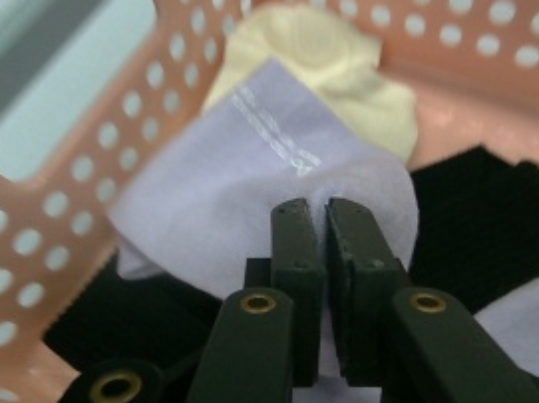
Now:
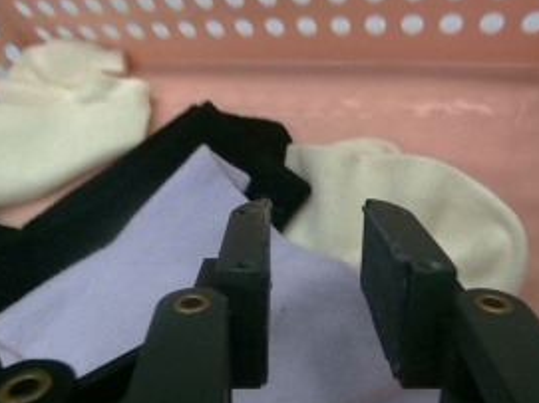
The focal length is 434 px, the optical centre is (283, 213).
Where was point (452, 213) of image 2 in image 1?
out of view
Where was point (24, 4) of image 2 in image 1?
out of view
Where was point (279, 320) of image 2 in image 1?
out of view
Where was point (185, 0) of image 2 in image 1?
[520, 16]
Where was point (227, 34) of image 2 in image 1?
out of view
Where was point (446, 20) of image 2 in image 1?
out of view
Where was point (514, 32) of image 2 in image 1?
out of view
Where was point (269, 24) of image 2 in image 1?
out of view
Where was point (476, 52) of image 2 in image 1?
out of view
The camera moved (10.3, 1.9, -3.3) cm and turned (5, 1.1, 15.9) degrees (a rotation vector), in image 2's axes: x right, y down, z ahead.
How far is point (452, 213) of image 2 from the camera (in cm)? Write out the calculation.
Same point in image 1: out of view, so can't triangulate
Depth: about 12.3 cm
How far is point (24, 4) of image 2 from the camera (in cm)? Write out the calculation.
Same point in image 1: out of view, so can't triangulate
Depth: about 21.7 cm
